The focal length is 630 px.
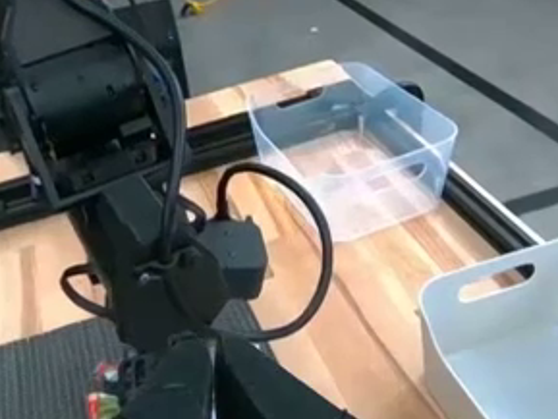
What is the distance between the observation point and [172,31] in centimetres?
209.0

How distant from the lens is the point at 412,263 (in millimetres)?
585

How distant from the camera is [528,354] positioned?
490 mm

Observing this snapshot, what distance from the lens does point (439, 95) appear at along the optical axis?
2590 mm

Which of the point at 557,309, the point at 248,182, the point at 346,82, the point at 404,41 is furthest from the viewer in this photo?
the point at 404,41

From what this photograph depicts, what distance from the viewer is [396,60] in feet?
9.46

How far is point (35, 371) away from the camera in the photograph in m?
0.51

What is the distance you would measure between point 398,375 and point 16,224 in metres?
0.45

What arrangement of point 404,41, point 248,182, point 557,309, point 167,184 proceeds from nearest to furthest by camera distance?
point 167,184, point 557,309, point 248,182, point 404,41

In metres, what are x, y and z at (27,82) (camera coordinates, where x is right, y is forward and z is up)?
(-0.126, 0.305, 0.065)

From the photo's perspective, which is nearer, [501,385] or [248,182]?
[501,385]

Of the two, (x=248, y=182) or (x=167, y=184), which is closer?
(x=167, y=184)

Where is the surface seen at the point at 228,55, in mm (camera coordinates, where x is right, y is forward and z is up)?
(-257, 3139, 750)

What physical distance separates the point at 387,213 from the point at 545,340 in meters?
0.18

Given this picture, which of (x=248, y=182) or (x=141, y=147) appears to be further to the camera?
(x=248, y=182)

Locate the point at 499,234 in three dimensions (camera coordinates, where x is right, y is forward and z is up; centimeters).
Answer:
(18.6, 58.6, -2.3)

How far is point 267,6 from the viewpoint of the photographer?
3.59 metres

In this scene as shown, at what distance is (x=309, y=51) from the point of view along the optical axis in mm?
3065

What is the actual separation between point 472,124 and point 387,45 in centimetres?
78.4

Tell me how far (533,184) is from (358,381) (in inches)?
69.43

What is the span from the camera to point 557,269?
48.0 centimetres

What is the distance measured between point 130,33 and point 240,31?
3.15m

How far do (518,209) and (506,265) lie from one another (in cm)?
161.8
